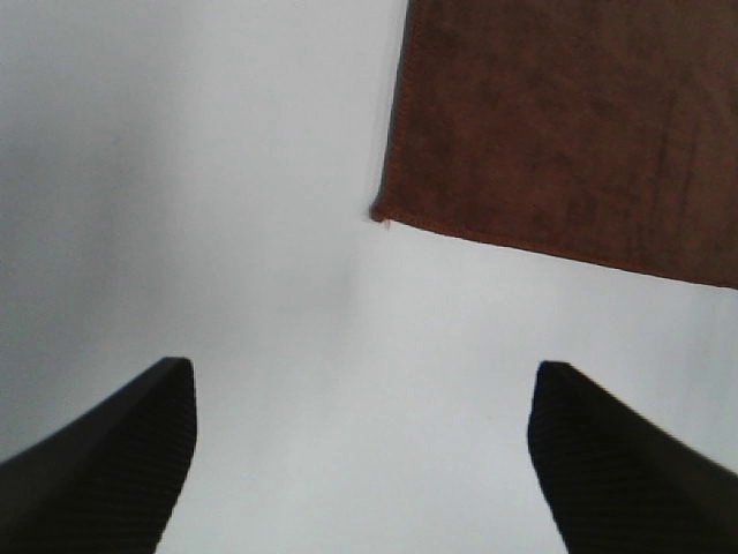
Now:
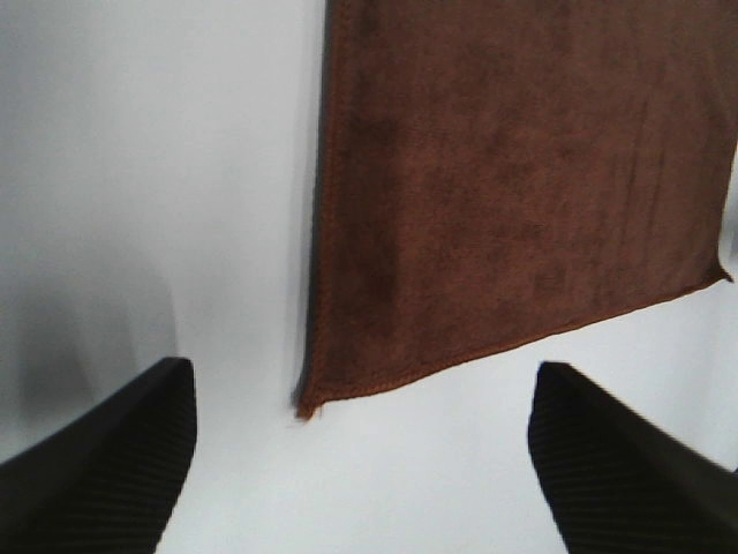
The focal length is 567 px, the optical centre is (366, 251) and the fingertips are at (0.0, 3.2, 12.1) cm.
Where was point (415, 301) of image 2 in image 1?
[464, 175]
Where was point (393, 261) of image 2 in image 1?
[450, 135]
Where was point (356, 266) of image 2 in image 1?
[422, 128]
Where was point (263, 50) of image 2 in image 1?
out of view
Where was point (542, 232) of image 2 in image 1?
[574, 165]
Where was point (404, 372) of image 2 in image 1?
[452, 226]
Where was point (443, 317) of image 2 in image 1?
[486, 199]
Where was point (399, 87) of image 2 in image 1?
[463, 12]
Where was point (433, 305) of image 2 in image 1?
[478, 184]
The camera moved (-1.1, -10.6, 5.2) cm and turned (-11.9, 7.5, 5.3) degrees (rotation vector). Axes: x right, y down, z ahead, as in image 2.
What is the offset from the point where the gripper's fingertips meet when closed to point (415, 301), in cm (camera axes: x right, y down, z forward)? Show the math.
Match in image 1: (464, 175)
Lens distortion: small
Corrected for the turn = (464, 175) rotated by (11.9, -7.5, -5.3) degrees = (379, 46)
Disparity in y = 46 - 301 = -255 px
Pixels from centre = 46 - 251 = -205 px
Depth = (focal length × move down - pixels from centre × move ahead) / disparity = (567 × (-10.6) - (-205) × 5.2) / (-255) = (-6010.2 - (-1066)) / (-255) = -4944.2 / (-255) = 19.4 cm
Right of the camera = (x - centre x) × depth / focal length = (415 - 366) × 19.4 / 567 = 1.7 cm
Down from the camera = (y - centre y) × depth / focal length = (301 - 251) × 19.4 / 567 = 1.7 cm
Offset = (right, down, depth) - fingertips = (1.7, 1.7, 19.4) - (0.0, 3.2, 12.1) = (1.7, -1.5, 7.3) cm
Between the fingers? no
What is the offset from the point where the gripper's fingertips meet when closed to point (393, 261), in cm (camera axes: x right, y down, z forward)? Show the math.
Match in image 1: (450, 135)
Lens distortion: small
Corrected for the turn = (450, 135) rotated by (11.9, -7.5, -5.3) degrees = (361, 2)
Disparity in y = 2 - 261 = -259 px
Pixels from centre = 2 - 251 = -249 px
Depth = (focal length × move down - pixels from centre × move ahead) / disparity = (567 × (-10.6) - (-249) × 5.2) / (-259) = (-6010.2 - (-1294.8)) / (-259) = -4715.4 / (-259) = 18.2 cm
Right of the camera = (x - centre x) × depth / focal length = (393 - 366) × 18.2 / 567 = 0.9 cm
Down from the camera = (y - centre y) × depth / focal length = (261 - 251) × 18.2 / 567 = 0.3 cm
Offset = (right, down, depth) - fingertips = (0.9, 0.3, 18.2) - (0.0, 3.2, 12.1) = (0.9, -2.9, 6.1) cm
Between the fingers? no
